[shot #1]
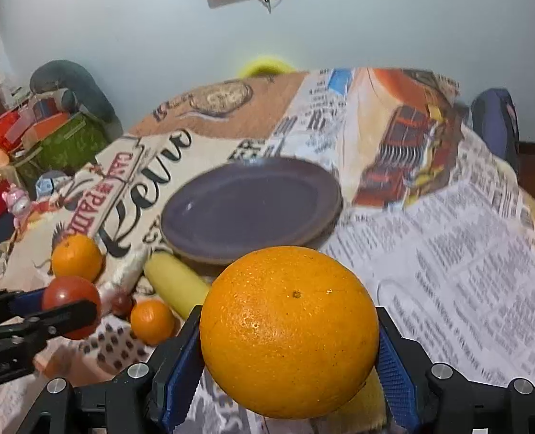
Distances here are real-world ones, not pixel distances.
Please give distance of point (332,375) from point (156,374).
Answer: 2.0 in
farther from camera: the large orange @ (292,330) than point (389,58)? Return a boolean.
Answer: false
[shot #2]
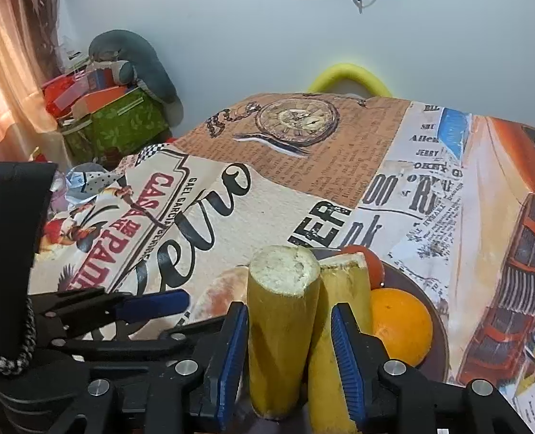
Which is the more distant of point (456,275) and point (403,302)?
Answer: point (456,275)
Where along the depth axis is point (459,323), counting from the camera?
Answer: 7.3 in
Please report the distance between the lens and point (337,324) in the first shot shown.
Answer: 3.2 in
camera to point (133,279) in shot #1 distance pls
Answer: 10.5 in
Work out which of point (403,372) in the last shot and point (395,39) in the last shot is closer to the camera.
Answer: point (403,372) in the last shot
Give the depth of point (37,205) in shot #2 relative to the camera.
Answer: 3.1 in
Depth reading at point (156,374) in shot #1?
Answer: 2.8 in
